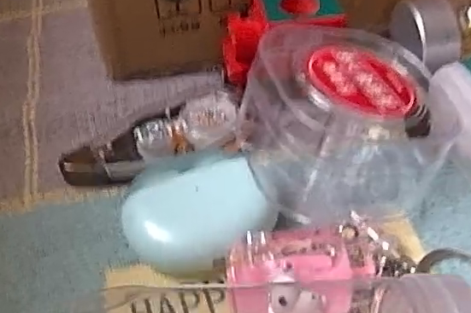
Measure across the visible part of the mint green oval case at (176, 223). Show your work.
Real size ≈ 5.1 cm
Edges: (132, 251), (254, 175)
Size in the image = √((254 − 132)² + (251 − 175)²) = 144 px
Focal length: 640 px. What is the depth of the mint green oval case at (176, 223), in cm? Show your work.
Depth = focal length × real size / size in the image = 640 × 5.1 / 144 = 22.7 cm
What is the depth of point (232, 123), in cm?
26.5
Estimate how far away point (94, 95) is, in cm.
28.6
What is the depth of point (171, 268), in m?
0.220
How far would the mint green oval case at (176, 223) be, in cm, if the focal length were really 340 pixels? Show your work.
Depth = focal length × real size / size in the image = 340 × 5.1 / 144 = 12.0 cm
